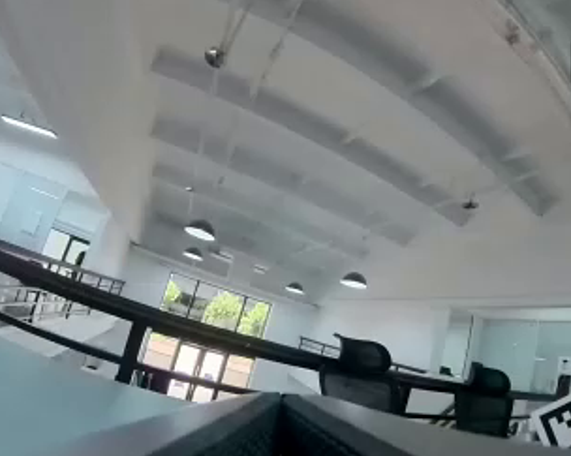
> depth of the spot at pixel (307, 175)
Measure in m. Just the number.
5.12
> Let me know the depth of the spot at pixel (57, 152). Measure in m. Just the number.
3.92
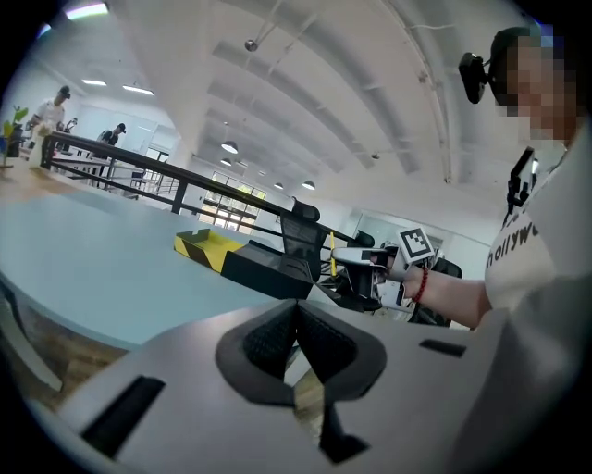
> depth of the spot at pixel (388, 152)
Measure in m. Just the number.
3.14
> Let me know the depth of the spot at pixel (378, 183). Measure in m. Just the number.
4.48
